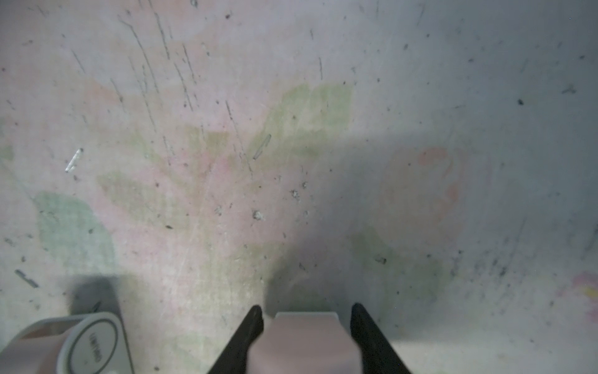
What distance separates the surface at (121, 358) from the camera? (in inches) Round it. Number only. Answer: 4
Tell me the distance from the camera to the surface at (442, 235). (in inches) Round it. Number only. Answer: 4
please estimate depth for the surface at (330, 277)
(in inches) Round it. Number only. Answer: 4
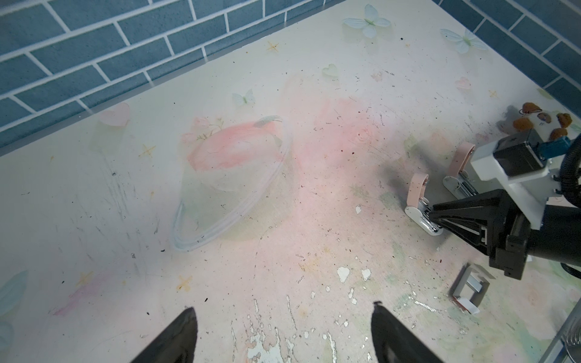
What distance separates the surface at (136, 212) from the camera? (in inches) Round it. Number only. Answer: 12
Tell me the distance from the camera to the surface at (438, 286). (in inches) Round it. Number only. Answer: 12
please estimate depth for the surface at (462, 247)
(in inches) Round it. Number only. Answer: 13
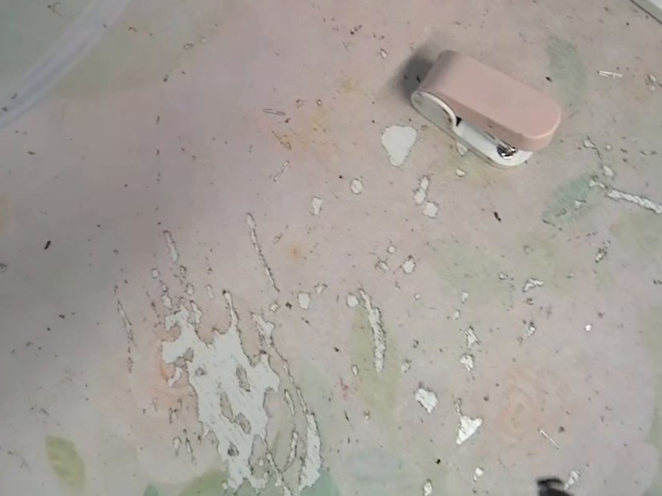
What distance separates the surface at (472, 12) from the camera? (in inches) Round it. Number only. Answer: 12
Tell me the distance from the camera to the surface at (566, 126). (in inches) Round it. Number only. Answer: 12
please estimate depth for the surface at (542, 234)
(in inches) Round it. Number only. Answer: 12
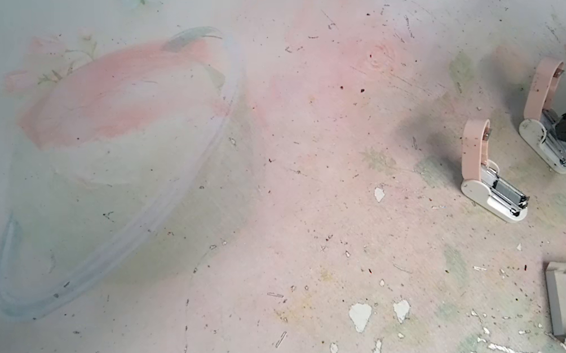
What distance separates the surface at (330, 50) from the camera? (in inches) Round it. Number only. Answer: 15
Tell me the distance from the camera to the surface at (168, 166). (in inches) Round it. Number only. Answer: 13
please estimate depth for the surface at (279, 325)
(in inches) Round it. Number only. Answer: 11
